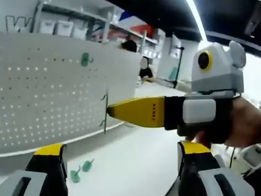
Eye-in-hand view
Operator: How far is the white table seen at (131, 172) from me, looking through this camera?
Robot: 0.38 metres
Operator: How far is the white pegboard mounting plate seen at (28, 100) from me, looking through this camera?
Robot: 0.27 metres
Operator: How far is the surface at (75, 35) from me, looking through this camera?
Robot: 1.97 metres
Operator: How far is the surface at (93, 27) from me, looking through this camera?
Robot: 2.71 metres
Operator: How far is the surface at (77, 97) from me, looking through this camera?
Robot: 0.41 metres
